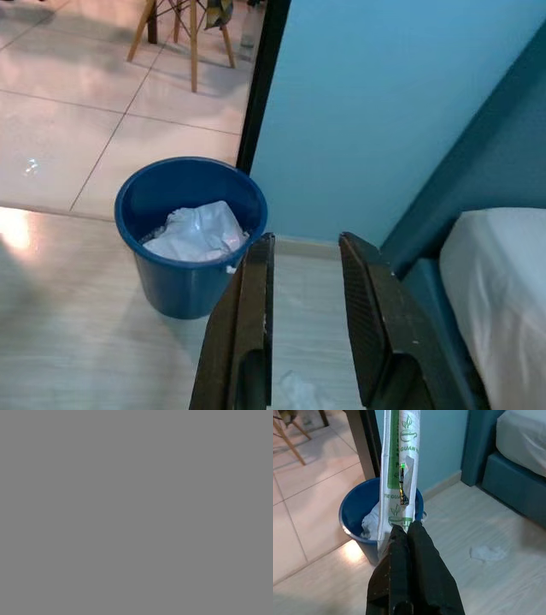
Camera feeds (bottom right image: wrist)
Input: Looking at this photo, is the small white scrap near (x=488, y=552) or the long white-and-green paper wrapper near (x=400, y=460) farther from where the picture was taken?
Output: The small white scrap
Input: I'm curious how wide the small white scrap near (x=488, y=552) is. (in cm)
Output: 6.2 cm
